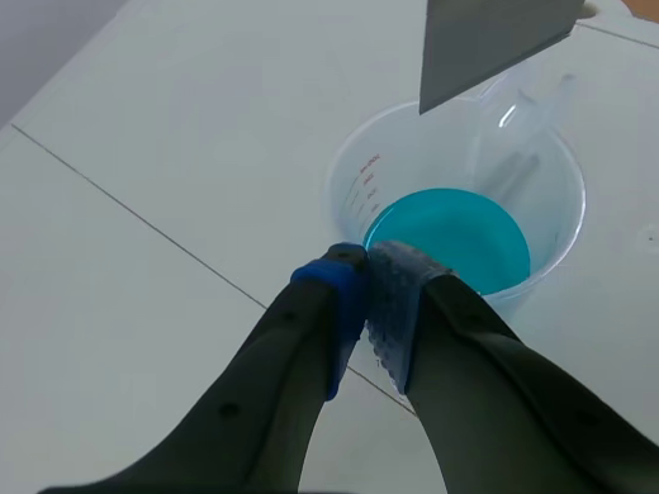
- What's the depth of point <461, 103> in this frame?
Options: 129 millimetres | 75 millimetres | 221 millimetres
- 221 millimetres
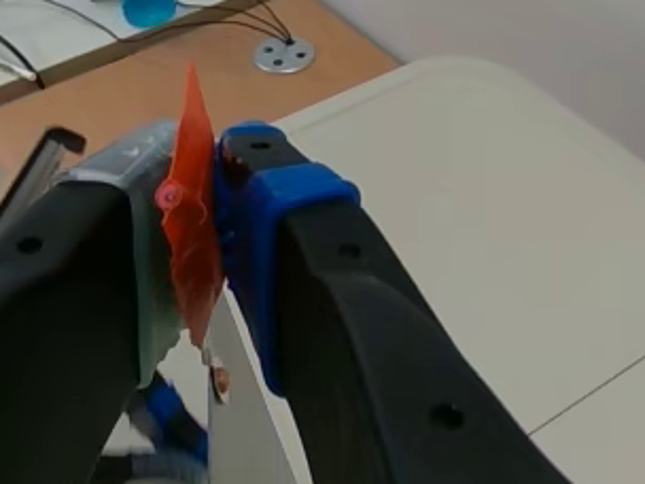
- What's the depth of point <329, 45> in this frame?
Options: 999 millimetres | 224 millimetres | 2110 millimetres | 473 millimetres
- 999 millimetres
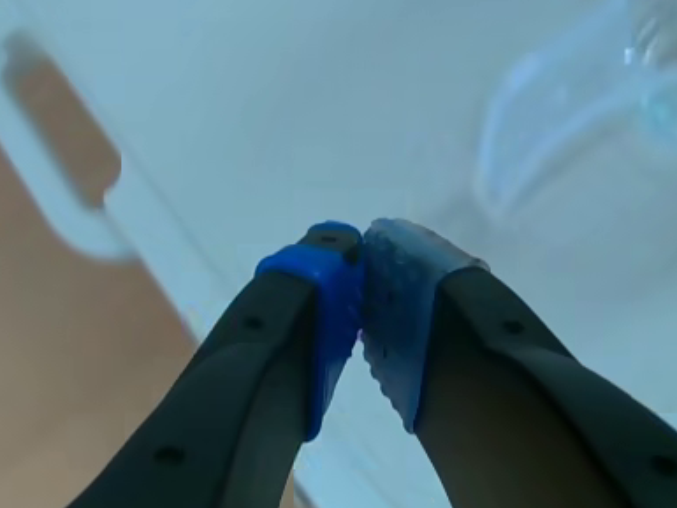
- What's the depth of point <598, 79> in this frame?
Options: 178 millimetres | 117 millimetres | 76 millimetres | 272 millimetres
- 272 millimetres
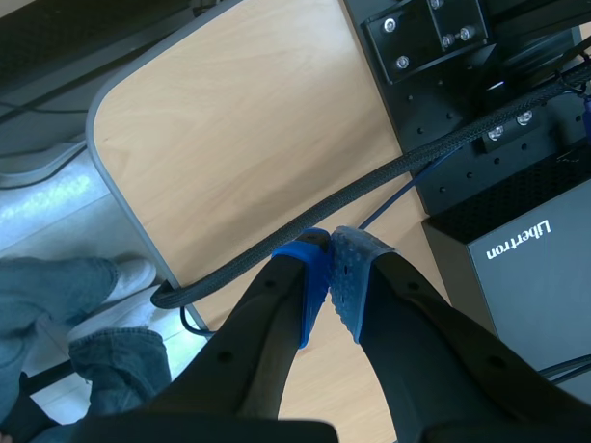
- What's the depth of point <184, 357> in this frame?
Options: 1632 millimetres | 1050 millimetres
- 1050 millimetres
